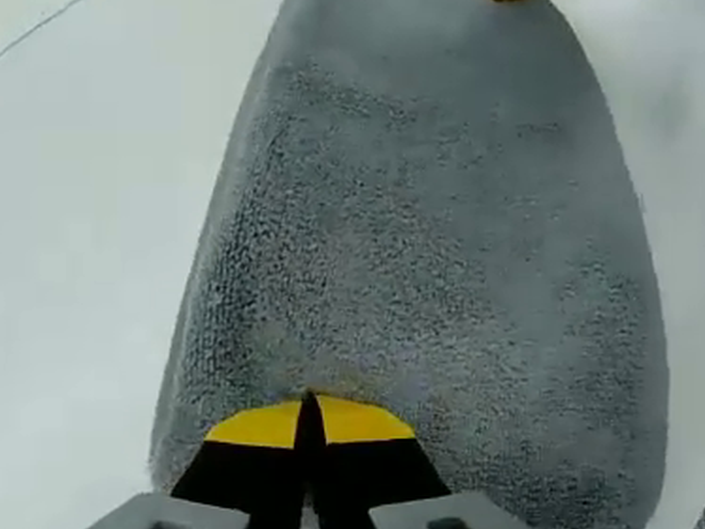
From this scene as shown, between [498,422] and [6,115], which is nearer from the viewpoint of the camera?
[498,422]

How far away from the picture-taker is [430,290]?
0.136 metres

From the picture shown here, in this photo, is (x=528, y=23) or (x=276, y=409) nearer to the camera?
(x=276, y=409)

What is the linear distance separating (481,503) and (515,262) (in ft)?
0.322

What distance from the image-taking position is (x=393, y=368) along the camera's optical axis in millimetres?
125

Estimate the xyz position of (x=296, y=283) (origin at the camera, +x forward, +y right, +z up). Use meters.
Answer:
(0.135, -0.019, -0.006)

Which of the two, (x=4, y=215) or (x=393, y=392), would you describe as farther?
(x=4, y=215)

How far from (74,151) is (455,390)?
0.209m

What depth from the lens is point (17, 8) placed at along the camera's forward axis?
0.799 feet

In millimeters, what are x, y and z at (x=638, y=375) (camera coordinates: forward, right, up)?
(125, 114, -48)

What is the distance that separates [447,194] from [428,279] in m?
0.037

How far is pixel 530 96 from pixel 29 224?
26.2 cm

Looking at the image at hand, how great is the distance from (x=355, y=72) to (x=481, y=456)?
17.3cm

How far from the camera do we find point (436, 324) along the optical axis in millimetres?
131

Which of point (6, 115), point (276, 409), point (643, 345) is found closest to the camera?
point (276, 409)

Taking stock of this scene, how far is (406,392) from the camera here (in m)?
0.122

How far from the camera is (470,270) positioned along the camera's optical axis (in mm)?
140

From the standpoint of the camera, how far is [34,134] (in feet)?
0.563

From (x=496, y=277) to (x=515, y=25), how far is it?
17.0cm

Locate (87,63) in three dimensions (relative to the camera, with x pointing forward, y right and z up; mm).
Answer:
(195, -174, 129)

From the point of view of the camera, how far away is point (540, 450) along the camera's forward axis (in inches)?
4.51

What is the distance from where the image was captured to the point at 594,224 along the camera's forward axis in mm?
150

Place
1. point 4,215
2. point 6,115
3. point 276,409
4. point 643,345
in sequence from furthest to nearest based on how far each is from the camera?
1. point 6,115
2. point 4,215
3. point 643,345
4. point 276,409
